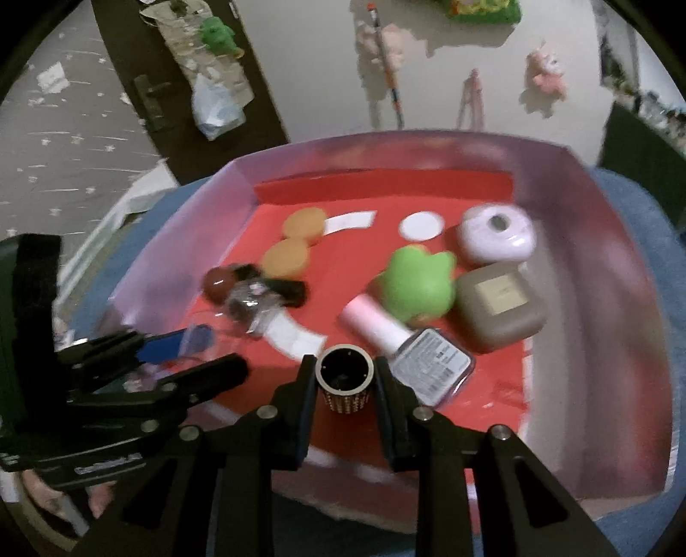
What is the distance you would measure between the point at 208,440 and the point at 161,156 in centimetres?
99.4

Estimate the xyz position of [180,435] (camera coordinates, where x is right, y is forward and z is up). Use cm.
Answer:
(-4.9, 6.0, -4.1)

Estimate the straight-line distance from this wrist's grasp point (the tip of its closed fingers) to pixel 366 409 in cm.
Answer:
2.5

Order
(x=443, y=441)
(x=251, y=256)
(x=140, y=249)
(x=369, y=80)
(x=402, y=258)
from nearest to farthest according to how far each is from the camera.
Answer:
1. (x=443, y=441)
2. (x=402, y=258)
3. (x=251, y=256)
4. (x=140, y=249)
5. (x=369, y=80)

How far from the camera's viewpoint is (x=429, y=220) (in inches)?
7.86

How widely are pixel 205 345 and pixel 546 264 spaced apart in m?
0.235

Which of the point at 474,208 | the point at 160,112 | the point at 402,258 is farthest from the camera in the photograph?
the point at 160,112

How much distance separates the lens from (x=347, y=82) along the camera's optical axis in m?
1.013

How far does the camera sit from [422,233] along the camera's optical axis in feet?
0.639

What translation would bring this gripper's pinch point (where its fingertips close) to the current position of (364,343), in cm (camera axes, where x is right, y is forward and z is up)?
(1.1, 2.5, 0.9)

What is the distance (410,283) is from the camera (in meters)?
0.132

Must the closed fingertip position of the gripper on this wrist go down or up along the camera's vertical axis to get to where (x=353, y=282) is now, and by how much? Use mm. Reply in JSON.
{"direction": "up", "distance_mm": 47}

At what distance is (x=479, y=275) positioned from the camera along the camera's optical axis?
0.446ft

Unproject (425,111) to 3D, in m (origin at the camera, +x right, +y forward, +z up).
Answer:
(0.417, 1.045, 0.945)

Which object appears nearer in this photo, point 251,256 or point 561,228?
point 561,228

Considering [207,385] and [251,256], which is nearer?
[207,385]

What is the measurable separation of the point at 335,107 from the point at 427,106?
0.491m

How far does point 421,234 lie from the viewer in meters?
0.194

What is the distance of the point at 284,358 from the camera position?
0.161 m

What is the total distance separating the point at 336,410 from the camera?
127mm

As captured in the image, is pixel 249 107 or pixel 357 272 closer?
pixel 357 272

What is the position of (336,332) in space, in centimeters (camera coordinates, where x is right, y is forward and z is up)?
(-0.5, 16.3, -2.2)

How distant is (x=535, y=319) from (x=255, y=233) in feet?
0.823

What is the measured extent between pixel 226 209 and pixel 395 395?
0.818 ft

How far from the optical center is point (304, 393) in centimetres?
9.0

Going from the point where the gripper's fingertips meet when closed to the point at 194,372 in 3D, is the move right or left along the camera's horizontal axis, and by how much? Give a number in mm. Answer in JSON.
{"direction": "left", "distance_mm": 74}

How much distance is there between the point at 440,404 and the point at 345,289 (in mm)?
103
